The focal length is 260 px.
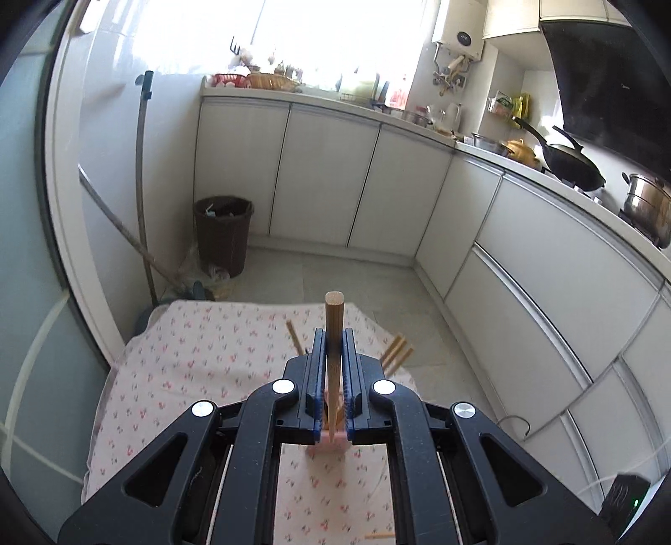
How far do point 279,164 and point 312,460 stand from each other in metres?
1.082

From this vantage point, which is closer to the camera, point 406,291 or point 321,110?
point 321,110

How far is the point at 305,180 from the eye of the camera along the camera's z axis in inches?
43.80

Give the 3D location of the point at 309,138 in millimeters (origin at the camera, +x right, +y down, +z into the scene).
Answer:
(-108, -582, 1003)

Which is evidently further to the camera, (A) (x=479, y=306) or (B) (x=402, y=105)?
(B) (x=402, y=105)

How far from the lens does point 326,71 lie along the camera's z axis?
1.263m

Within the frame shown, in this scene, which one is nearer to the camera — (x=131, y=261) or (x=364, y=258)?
(x=131, y=261)

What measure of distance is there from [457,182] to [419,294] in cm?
59.9

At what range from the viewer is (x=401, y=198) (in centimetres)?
122.3

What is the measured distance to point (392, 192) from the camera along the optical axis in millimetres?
1198

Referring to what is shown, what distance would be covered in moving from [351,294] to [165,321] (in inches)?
32.48

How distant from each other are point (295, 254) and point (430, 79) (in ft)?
4.818

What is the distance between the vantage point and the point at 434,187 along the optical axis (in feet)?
3.933

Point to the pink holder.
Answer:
(329, 442)

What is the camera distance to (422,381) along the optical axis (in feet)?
2.728

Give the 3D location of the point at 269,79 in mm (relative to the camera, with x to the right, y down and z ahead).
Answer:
(-297, -874, 898)

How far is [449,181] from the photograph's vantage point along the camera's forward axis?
1.138m

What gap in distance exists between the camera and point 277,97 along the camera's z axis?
86.9 centimetres

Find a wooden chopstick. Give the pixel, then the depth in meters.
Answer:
[334,319], 0.113 meters

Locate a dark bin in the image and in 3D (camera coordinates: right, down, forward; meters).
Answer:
(223, 235), at (-0.422, -0.146, 0.913)

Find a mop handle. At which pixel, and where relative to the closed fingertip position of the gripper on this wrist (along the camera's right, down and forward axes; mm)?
(140,188), offset (-467, -239, 336)
